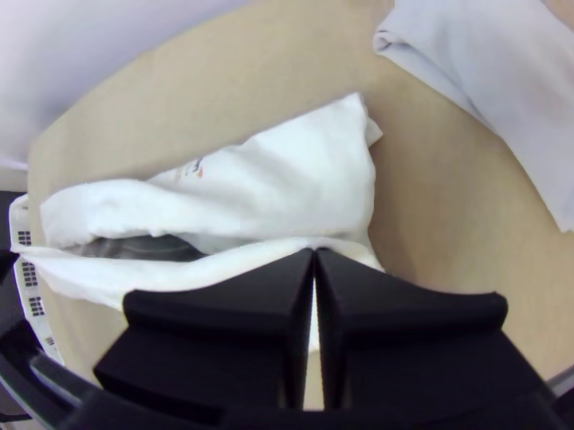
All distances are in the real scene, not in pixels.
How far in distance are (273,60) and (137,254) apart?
259 mm

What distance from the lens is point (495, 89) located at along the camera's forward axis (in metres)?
0.15

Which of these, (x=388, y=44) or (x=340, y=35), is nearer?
(x=388, y=44)

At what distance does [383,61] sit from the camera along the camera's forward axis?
0.21 meters

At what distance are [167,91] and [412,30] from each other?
0.28 m

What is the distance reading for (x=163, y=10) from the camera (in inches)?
12.14

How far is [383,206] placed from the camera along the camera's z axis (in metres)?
0.22

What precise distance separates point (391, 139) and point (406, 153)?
0.02m

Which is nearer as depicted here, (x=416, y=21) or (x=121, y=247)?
(x=416, y=21)

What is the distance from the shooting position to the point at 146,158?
1.014 feet

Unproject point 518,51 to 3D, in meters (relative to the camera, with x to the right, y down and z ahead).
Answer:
(0.184, -0.127, 0.129)

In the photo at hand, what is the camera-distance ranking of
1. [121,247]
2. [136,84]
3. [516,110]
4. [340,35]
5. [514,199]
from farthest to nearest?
[136,84] → [121,247] → [340,35] → [514,199] → [516,110]

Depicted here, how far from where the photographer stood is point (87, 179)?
0.36 meters

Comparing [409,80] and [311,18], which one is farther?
[311,18]

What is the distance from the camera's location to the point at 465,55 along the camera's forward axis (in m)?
0.15

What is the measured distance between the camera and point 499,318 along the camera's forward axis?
0.04 m

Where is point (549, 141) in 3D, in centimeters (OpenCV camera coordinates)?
(21.5, -5.4, 14.1)

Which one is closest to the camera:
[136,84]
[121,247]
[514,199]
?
[514,199]

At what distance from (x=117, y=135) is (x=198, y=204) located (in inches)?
9.15

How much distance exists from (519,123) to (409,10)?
5.21 inches

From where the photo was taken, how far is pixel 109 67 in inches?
16.48

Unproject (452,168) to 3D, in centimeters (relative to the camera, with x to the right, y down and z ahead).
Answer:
(13.9, -3.7, 19.9)

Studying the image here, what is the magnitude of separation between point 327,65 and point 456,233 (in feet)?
0.64
